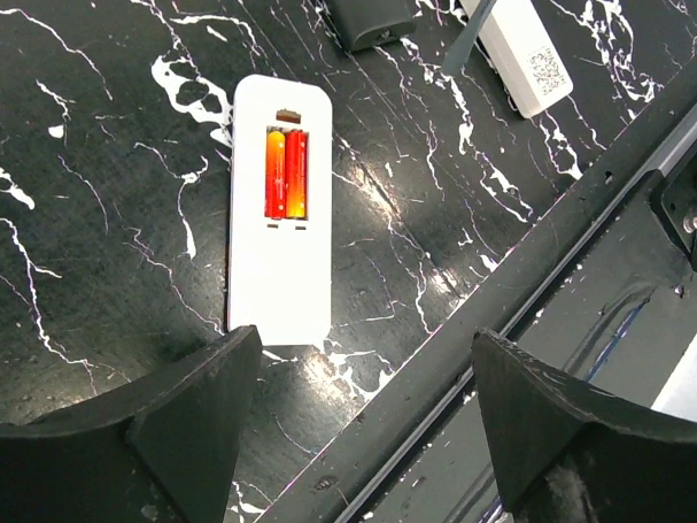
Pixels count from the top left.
Q1. Suppose the orange battery @ (296, 144) slid a tiny bit left within the picture. Would its on-screen distance from the white remote @ (517, 40) grow?
A1. Yes.

Q2. If the wrist camera were rolled a half turn about its viewing axis before the shot, which side of the white remote @ (517, 40) would the orange battery @ (296, 144) appear on, left or right?
A2. Right.

